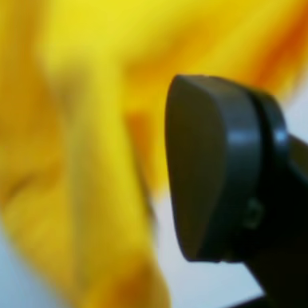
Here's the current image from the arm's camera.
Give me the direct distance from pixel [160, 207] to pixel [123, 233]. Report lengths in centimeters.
1.9 cm.
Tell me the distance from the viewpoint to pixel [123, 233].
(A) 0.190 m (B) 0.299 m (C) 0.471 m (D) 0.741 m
A
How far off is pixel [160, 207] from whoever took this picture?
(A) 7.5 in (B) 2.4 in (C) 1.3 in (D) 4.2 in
A
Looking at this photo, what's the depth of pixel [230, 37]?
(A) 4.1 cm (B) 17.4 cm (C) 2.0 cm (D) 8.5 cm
B
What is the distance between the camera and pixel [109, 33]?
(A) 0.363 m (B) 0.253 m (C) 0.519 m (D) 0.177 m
D
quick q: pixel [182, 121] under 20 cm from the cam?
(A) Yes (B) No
A
